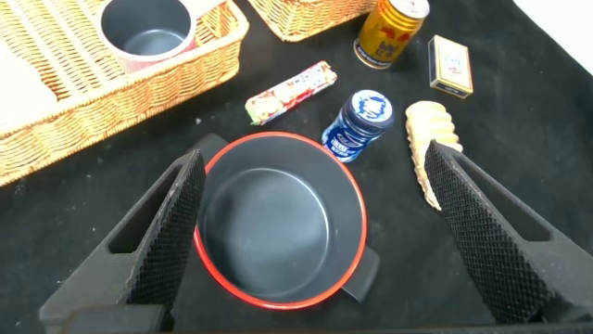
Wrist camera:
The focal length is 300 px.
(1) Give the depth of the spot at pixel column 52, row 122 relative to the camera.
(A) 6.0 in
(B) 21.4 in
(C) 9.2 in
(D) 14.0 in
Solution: C
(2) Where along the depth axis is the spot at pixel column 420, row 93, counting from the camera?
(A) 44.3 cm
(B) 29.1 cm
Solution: A
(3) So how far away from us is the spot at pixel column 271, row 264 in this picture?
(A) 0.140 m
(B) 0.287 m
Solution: B
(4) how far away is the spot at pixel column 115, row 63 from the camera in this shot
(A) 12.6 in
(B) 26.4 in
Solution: A
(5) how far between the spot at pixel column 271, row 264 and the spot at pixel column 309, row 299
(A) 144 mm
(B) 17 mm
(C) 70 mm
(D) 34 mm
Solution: C
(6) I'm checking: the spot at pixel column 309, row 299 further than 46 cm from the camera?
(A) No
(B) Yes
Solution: A
